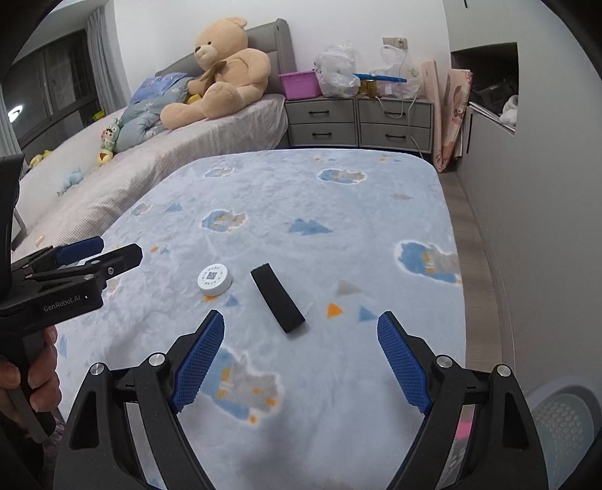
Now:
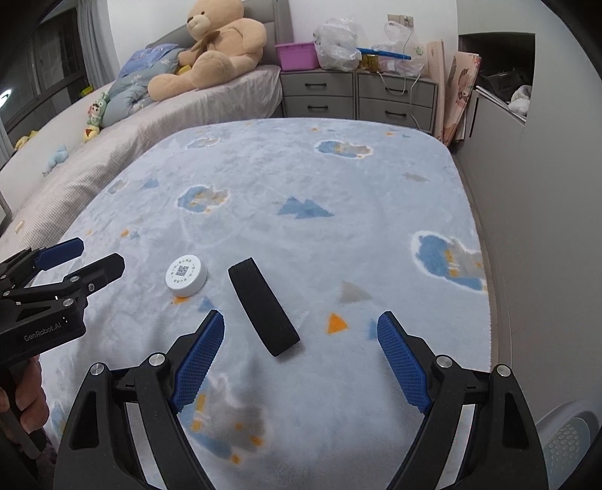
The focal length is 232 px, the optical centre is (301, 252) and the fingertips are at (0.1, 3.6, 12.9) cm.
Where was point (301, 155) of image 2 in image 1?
[306, 183]
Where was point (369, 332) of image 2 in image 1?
[359, 315]
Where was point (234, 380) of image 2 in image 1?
[254, 355]
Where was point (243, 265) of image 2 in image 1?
[262, 269]
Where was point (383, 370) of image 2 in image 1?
[372, 343]
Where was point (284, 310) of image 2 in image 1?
[294, 302]
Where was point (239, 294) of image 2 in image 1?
[260, 289]
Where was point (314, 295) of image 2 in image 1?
[317, 290]
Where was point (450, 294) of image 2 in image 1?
[426, 286]
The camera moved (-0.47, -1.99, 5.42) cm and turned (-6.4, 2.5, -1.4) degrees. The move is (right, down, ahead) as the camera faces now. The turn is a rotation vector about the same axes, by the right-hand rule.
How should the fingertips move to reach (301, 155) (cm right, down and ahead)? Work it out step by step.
Same point in image 1: (306, 183)
Lens distortion: small
Without the rotation = (306, 183) rotated by (6.4, -2.5, 1.4) degrees = (298, 154)
Disparity in x = 298 - 301 = -3 px, too small to triangulate
Estimated depth ≈ 31.2 cm
Right of the camera ≈ 0.0 cm
Down from the camera ≈ -13.9 cm
From the fingertips = (right, down, depth) - fingertips = (0.0, -13.9, 31.2) - (0.1, 3.6, 12.9) = (-0.1, -17.5, 18.3) cm
Is that point where the fingertips would close? no
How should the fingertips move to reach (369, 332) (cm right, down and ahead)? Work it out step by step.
Same point in image 1: (359, 315)
Lens distortion: small
Without the rotation = (359, 315) rotated by (6.4, -2.5, 1.4) degrees = (346, 289)
Disparity in y = 289 - 332 = -43 px
Pixels from centre = 289 - 252 = 37 px
Depth = (focal length * move down - pixels from centre * move ahead) / disparity = (232 * (-1.99) - 37 * 5.42) / (-43) = (-461.68 - 200.54) / (-43) = -662.22 / (-43) = 15.4 cm
Right of the camera ≈ 4.9 cm
Down from the camera ≈ 5.7 cm
From the fingertips = (right, down, depth) - fingertips = (4.9, 5.7, 15.4) - (0.1, 3.6, 12.9) = (4.8, 2.1, 2.5) cm
Is that point where the fingertips would close? no
